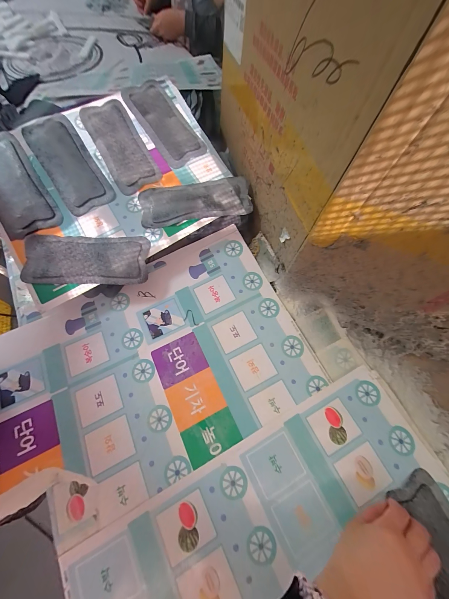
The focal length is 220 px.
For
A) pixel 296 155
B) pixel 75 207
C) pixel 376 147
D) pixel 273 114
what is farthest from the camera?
pixel 75 207

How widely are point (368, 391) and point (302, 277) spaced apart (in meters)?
0.222

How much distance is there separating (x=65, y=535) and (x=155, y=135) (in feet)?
2.377

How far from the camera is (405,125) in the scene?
17.4cm

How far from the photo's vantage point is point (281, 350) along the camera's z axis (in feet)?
1.323

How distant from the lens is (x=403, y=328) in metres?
0.380

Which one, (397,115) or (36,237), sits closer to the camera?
(397,115)

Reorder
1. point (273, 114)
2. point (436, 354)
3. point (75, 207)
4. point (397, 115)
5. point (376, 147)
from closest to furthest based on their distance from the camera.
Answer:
point (397, 115) < point (376, 147) < point (273, 114) < point (436, 354) < point (75, 207)

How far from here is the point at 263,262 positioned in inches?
17.98

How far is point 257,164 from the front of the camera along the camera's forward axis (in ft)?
1.434

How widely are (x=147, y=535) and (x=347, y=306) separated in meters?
0.460

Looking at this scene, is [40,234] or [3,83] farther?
[3,83]

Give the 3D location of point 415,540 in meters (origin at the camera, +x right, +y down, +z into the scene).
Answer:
(0.219, 0.277, 0.252)

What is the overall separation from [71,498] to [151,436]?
131 millimetres

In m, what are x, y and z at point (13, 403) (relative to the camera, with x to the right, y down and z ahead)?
(-0.347, 0.172, 0.362)

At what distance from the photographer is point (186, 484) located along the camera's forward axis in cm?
32.5

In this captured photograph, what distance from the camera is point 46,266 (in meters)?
0.408

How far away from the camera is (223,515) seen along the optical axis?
0.311 metres

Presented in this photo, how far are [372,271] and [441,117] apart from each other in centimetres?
18.6

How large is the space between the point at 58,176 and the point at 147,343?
39.1 centimetres

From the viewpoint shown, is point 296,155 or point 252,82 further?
point 252,82

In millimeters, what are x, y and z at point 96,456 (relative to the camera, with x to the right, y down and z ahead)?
(-197, 242, 339)

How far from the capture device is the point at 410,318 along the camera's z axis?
357 millimetres
